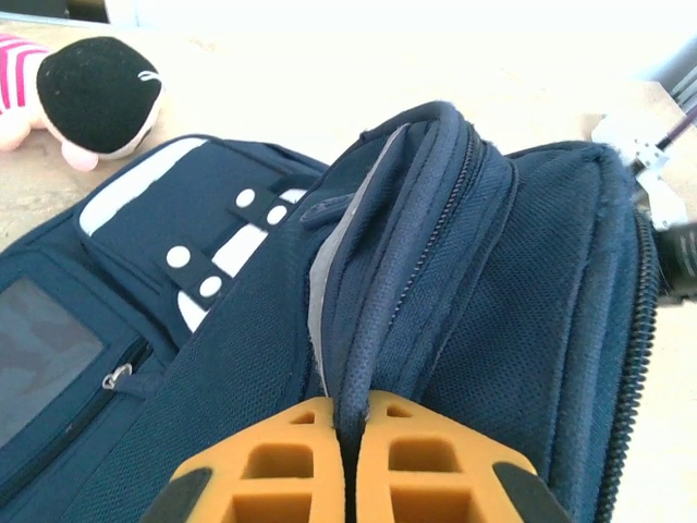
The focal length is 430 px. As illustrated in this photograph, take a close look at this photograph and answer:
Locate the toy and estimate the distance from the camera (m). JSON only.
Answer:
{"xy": [93, 87], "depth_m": 0.349}

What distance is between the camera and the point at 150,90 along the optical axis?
37.7cm

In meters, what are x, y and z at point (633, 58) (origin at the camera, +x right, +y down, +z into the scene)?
(0.499, -0.351, 0.730)

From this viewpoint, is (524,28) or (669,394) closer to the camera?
(669,394)

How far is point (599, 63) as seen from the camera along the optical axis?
0.726 m

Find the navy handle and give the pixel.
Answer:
(376, 274)

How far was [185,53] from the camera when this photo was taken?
0.511 m

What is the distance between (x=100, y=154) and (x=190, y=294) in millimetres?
161

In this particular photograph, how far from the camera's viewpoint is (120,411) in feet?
0.945

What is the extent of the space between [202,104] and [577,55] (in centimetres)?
61.9

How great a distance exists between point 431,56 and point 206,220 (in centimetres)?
46.6

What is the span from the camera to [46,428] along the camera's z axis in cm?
27.2

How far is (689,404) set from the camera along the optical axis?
1.382 feet

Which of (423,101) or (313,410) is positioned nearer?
(313,410)

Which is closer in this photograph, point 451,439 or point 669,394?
point 451,439

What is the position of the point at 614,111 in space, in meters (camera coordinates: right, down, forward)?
(0.434, -0.241, 0.679)

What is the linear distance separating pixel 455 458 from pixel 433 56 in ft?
2.208

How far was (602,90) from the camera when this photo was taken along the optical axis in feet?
2.309

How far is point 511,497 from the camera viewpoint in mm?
54

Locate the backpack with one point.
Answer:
[512,274]
